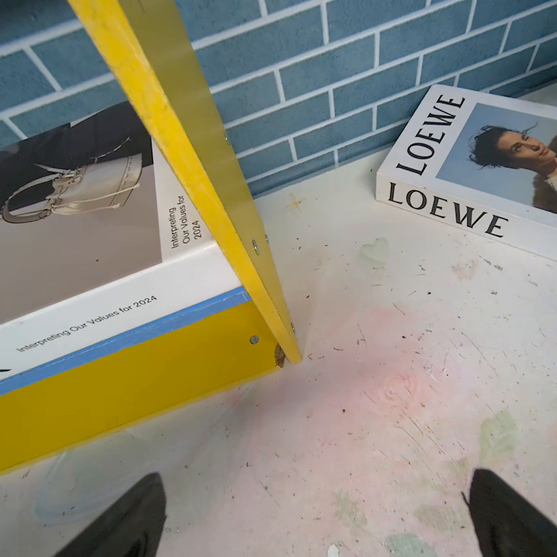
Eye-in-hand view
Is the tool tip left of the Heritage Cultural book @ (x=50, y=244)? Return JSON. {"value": false}
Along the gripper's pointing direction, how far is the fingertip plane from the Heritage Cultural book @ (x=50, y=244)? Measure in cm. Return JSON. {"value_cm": 12.8}
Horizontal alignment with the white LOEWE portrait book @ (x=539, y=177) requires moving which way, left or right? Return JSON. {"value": "right"}
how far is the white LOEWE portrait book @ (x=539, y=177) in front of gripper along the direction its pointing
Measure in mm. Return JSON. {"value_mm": 302}
